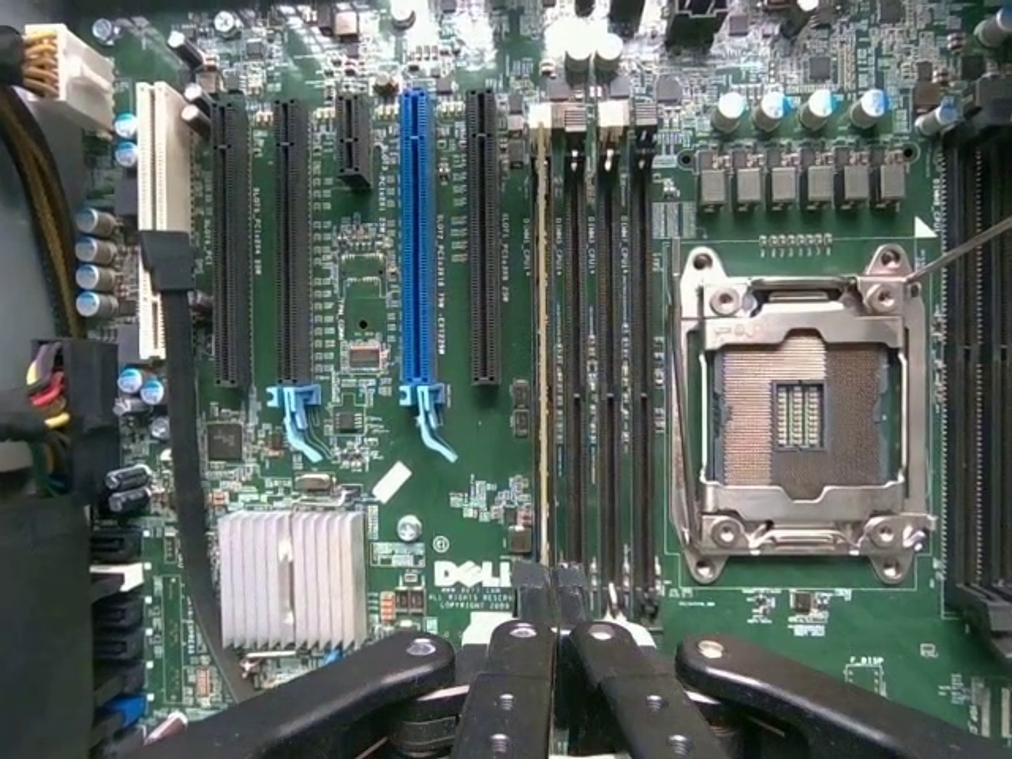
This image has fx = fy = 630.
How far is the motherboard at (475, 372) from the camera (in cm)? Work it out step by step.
Actual size ≈ 26.0 cm
Endpoints: (122, 372), (951, 372)
Size in pixels = 951 - 122 = 829 px
Distance from the camera = focal length × actual size / size in pixels = 630 × 26.0 / 829 = 19.8 cm
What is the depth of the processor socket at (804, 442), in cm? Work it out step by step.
Actual size ≈ 8.3 cm
Endpoints: (804, 277), (804, 554)
Size in pixels = 554 - 277 = 277 px
Distance from the camera = focal length × actual size / size in pixels = 630 × 8.3 / 277 = 18.9 cm
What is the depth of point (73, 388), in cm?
18.6
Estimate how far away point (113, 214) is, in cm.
20.8
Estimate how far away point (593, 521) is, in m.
0.193
